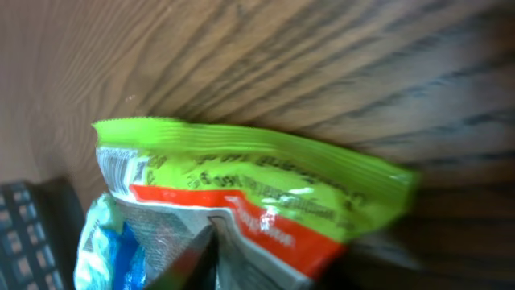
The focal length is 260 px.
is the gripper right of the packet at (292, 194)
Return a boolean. False
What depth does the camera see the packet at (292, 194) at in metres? 0.074 m
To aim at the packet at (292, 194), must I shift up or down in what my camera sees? Up
